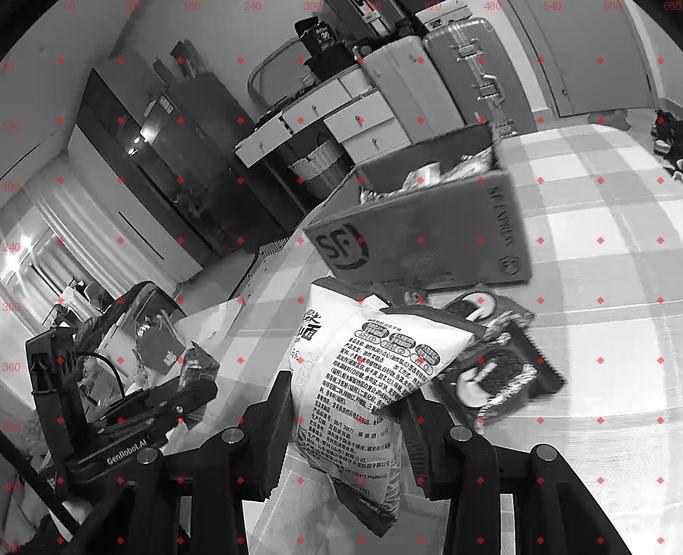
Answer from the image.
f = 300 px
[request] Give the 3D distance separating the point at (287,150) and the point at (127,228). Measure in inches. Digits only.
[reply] 88.4
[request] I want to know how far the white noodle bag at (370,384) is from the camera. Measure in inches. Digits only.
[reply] 3.7
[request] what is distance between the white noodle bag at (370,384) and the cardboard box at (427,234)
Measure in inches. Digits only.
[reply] 7.1
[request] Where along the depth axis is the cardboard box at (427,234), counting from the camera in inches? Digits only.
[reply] 9.6
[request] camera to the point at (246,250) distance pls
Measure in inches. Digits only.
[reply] 97.3
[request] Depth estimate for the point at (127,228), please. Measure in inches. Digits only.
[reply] 105.7
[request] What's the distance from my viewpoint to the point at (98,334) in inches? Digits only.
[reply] 52.1
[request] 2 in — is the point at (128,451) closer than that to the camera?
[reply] no
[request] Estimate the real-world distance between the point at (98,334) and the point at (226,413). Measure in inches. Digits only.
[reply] 65.5
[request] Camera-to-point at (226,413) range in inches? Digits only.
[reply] 13.2
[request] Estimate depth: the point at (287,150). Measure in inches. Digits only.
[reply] 71.8
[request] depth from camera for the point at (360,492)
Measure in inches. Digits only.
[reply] 3.7
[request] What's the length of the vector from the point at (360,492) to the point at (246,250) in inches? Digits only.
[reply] 99.9
